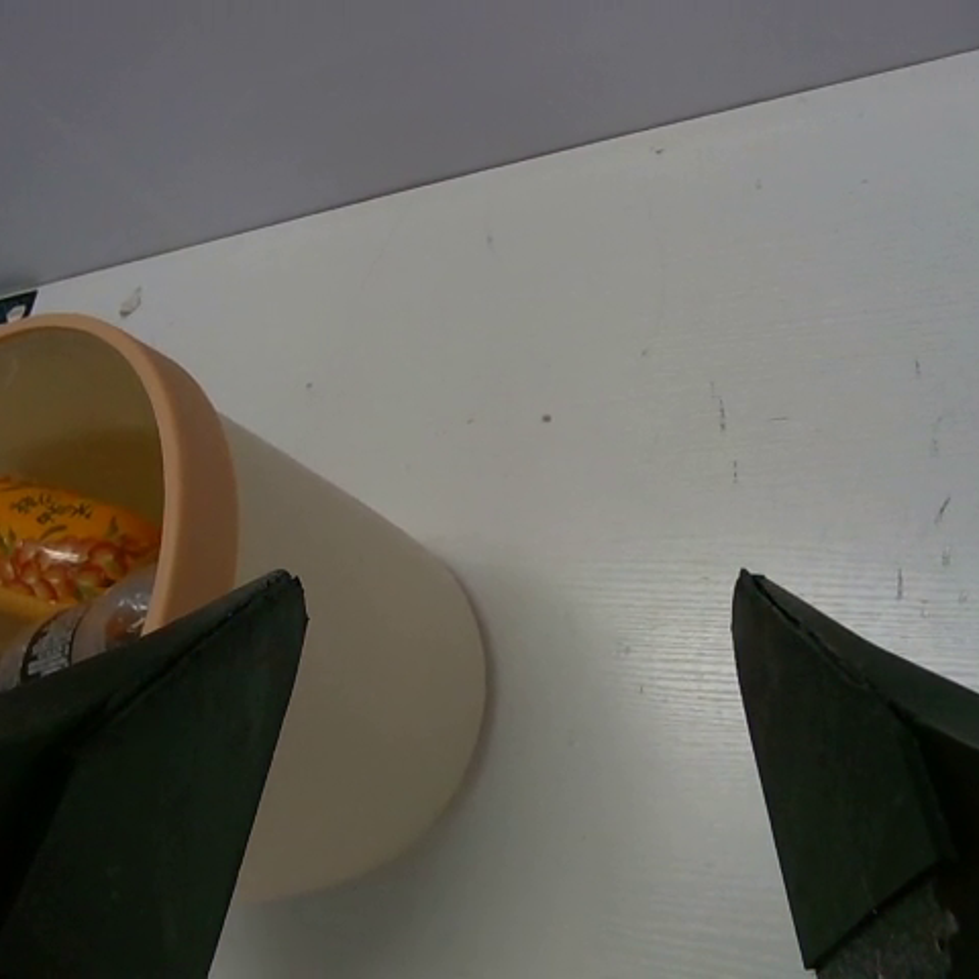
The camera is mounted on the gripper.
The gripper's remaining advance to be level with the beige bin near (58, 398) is 0.179 m.
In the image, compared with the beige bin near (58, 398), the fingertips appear lower.
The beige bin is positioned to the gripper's left.
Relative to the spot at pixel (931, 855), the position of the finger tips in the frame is higher.
